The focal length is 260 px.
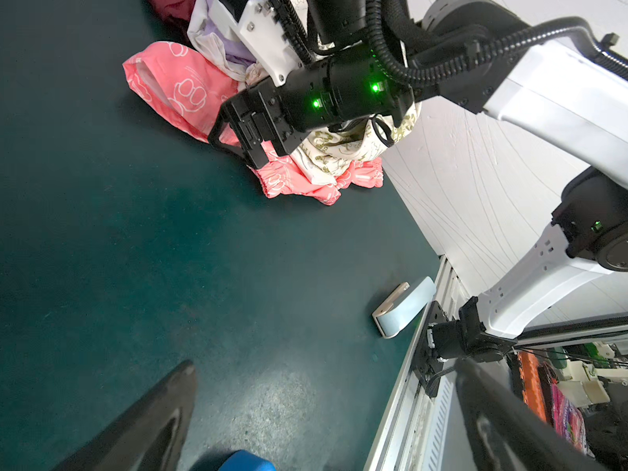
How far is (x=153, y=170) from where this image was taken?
298 millimetres

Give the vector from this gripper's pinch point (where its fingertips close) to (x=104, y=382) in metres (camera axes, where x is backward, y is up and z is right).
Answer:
(-0.119, -0.056, -0.165)

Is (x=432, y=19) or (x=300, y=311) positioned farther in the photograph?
(x=300, y=311)

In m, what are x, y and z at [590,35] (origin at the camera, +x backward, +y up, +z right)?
(-0.162, 0.124, 0.184)

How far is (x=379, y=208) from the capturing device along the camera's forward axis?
2.004ft

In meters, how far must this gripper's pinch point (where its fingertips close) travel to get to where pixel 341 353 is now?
0.303

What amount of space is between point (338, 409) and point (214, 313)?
19.8 centimetres

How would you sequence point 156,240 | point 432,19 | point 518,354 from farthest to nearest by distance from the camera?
1. point 518,354
2. point 156,240
3. point 432,19

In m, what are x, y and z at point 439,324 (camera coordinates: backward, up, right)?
(-0.523, -0.167, 0.255)

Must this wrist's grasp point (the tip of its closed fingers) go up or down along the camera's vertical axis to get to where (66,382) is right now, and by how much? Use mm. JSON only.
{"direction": "down", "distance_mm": 49}

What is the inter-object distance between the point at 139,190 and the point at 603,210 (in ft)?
1.551

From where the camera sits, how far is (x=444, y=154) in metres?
0.642

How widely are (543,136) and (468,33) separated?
10.6cm

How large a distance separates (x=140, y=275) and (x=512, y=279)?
1.561 ft

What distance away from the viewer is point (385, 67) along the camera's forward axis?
0.597 feet

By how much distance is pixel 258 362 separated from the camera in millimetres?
296

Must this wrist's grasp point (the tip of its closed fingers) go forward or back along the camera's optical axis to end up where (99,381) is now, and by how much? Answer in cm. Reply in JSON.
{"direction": "forward", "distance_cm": 11.7}

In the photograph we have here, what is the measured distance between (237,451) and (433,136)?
677 millimetres

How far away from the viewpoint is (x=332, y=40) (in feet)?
0.683

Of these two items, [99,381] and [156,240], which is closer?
[99,381]

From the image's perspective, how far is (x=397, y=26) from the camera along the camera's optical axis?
17.8cm

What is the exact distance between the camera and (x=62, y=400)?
19.8cm

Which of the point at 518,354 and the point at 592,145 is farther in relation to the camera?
the point at 518,354

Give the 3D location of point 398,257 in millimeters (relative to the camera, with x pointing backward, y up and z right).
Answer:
(-586, -45, 192)

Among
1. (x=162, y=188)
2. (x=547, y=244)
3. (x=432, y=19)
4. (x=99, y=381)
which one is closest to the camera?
(x=432, y=19)

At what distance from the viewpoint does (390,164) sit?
2.329 feet

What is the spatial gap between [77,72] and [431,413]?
653 mm
